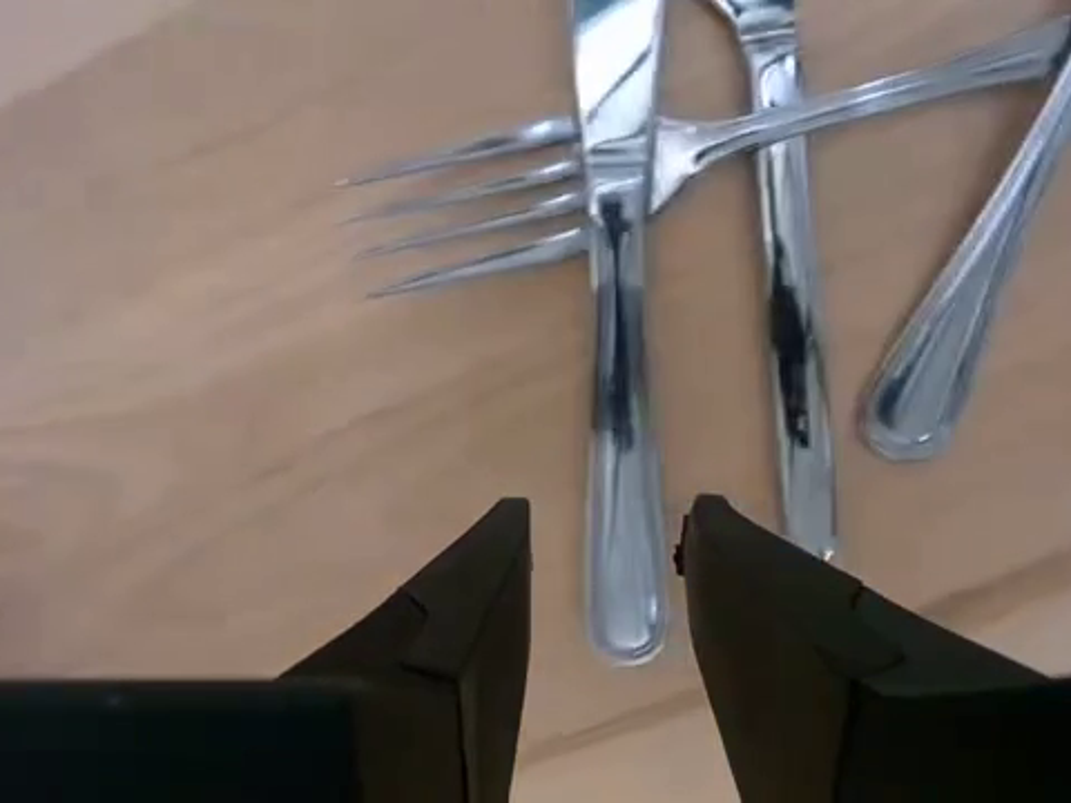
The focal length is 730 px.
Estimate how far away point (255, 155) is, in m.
0.154
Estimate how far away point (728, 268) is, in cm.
15.4
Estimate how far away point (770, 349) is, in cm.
15.6
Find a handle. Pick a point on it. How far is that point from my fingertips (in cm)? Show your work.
Where the fingertips would meet: at (599, 534), depth: about 11.0 cm
Handle: at (623, 505), depth: about 16.4 cm
Ahead = object depth - fingertip depth = 16.4 - 11.0 = 5.4 cm
Right of the fingertips: about 1.1 cm
Down from the fingertips: about 0.3 cm
Distance = sqrt(ahead^2 + right^2 + down^2) = sqrt(5.4^2 + 1.1^2 + 0.3^2) = 5.5 cm
